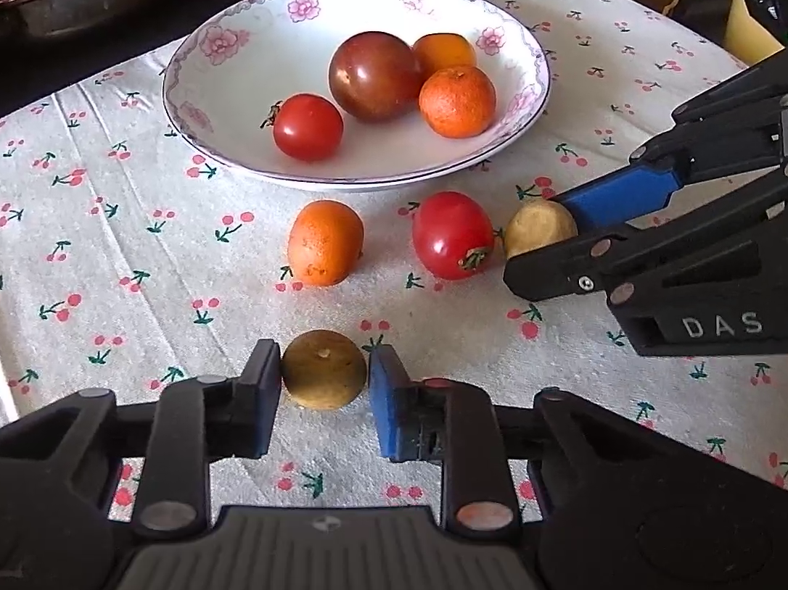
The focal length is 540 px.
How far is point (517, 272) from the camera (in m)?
0.175
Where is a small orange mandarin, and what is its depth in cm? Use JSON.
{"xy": [326, 242], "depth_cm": 17.9}
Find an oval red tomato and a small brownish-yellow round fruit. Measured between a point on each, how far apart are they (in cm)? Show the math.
Oval red tomato: pixel (450, 235), depth ≈ 17.8 cm
Small brownish-yellow round fruit: pixel (323, 369), depth ≈ 14.4 cm
Gap in the image plane ≈ 5.6 cm
Depth gap = 17.8 - 14.4 = 3.4 cm
Distance = sqrt(gap in the image plane^2 + depth gap^2) = sqrt(5.6^2 + 3.4^2) = 6.6 cm
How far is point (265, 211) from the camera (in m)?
0.222
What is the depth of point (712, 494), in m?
0.051
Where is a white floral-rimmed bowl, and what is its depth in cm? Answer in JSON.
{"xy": [242, 68], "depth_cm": 27.5}
